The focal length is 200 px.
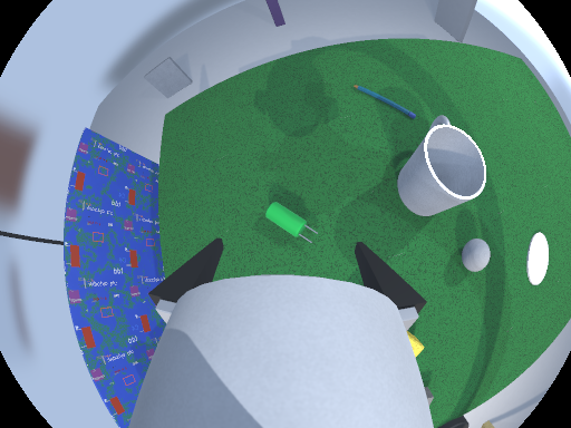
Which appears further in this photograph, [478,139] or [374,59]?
[374,59]

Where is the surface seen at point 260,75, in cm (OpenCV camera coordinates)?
(-5.0, -27.4, 32.0)

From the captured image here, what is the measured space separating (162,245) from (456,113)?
573mm

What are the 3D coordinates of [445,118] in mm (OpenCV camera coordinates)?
(176, -105, 148)

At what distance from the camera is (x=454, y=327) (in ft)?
0.56

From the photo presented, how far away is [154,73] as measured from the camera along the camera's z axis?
4.358 ft

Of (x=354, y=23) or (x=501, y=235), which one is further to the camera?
(x=354, y=23)

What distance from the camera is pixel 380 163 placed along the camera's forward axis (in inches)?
9.37

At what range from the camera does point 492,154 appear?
18.7 centimetres

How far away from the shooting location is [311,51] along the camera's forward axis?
11.94 inches

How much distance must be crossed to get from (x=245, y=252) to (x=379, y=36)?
2266 mm

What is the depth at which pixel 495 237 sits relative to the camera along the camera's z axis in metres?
0.17

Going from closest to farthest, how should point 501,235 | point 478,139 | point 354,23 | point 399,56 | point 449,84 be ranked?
1. point 501,235
2. point 478,139
3. point 449,84
4. point 399,56
5. point 354,23

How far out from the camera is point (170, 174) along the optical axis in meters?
0.33

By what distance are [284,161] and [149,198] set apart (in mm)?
491

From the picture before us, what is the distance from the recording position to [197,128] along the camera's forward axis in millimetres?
332

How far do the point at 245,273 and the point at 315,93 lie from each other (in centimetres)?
30.2
